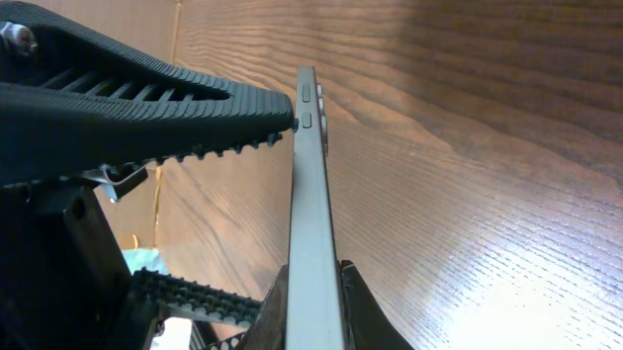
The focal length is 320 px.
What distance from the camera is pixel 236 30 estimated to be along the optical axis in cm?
45.1

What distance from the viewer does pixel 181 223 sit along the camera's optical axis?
0.636 metres

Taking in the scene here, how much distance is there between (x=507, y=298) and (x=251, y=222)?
0.975ft

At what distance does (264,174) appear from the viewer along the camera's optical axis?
386 millimetres

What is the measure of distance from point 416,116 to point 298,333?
0.194 m

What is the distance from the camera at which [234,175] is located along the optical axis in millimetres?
451

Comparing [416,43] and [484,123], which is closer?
[484,123]

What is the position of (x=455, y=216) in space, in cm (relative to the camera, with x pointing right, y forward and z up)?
(9.0, 20.1, -2.6)

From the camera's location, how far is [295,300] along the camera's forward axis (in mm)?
65

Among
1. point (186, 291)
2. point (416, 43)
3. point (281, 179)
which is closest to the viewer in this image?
point (186, 291)

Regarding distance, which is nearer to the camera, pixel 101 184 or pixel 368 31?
pixel 101 184

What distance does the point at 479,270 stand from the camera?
0.622ft

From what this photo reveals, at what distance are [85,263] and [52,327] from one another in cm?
2.2

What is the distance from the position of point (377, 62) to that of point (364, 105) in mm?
34

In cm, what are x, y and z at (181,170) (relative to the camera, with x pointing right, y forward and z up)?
(-26.1, 64.1, 0.9)

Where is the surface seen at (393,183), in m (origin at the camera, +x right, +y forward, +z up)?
(0.061, 0.239, -0.006)

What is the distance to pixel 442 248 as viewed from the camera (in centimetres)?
20.7

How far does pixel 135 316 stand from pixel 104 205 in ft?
2.385

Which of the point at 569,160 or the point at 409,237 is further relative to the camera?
the point at 409,237

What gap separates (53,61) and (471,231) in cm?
20.6

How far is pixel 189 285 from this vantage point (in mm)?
139

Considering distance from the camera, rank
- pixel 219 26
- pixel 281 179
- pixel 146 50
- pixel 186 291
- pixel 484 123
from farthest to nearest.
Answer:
pixel 146 50 → pixel 219 26 → pixel 281 179 → pixel 484 123 → pixel 186 291

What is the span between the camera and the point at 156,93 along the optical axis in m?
0.077
